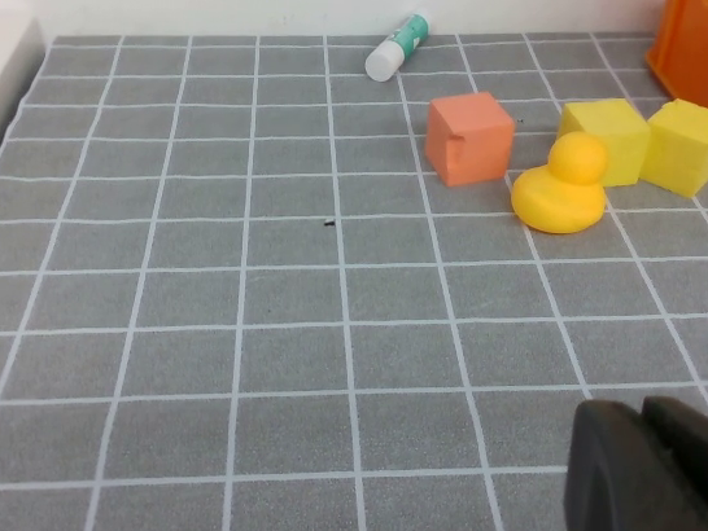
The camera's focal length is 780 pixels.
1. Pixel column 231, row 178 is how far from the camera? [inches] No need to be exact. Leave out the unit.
18
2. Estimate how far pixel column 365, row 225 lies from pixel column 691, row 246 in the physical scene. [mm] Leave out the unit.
167
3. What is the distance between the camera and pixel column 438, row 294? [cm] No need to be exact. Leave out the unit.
38
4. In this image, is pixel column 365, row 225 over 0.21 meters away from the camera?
Yes
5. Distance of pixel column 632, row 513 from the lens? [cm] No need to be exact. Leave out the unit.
8
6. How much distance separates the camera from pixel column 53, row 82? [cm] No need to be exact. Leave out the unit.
53
